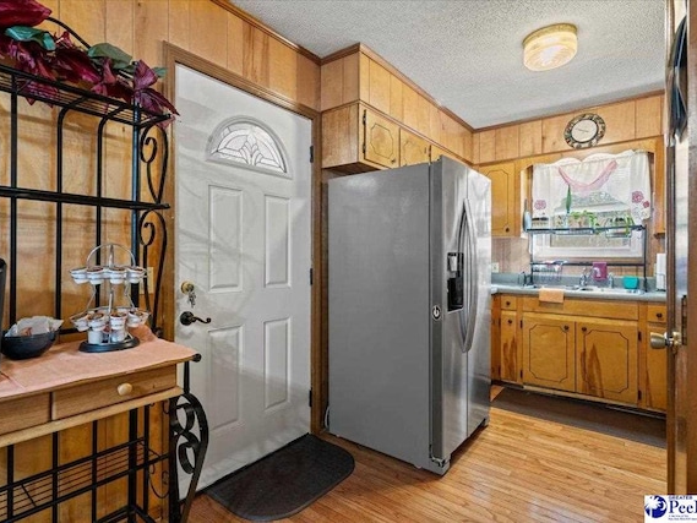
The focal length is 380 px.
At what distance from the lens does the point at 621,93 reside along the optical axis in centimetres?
310

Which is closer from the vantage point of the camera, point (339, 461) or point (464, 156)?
point (339, 461)

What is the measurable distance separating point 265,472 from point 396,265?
4.40ft

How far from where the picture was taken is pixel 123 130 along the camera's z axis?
157cm

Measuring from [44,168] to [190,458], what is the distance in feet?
4.86

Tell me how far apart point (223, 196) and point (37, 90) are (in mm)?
854

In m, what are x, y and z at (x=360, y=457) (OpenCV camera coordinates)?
(0.07, 1.15, 2.25)

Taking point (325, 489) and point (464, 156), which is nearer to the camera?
point (325, 489)

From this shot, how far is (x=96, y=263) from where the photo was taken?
1513 mm

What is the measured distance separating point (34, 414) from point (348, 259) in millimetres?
1706

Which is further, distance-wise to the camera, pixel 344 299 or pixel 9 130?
pixel 344 299

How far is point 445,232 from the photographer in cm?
204

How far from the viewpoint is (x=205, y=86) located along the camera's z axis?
187 cm

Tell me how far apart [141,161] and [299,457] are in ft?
5.86

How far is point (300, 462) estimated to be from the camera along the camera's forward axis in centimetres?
215

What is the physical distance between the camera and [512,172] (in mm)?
3769

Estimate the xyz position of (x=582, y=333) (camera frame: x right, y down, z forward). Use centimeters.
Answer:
(184, 57, 307)

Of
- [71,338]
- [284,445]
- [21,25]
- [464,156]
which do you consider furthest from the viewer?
[464,156]

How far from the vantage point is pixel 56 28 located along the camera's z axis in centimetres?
137

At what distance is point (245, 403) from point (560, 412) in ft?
7.77

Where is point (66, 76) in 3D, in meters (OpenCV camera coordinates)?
(-0.98, -0.64, 1.28)

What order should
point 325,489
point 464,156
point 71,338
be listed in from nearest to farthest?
point 71,338
point 325,489
point 464,156

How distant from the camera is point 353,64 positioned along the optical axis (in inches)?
93.4
